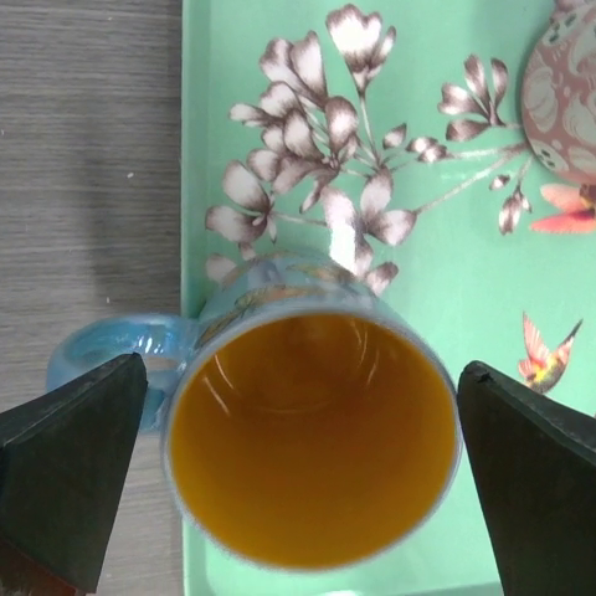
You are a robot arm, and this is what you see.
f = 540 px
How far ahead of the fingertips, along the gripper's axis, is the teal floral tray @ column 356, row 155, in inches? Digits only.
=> 5.3
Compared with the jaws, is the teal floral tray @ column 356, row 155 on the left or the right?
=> right
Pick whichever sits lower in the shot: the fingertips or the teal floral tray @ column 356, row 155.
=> the fingertips
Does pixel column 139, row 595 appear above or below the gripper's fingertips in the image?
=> below
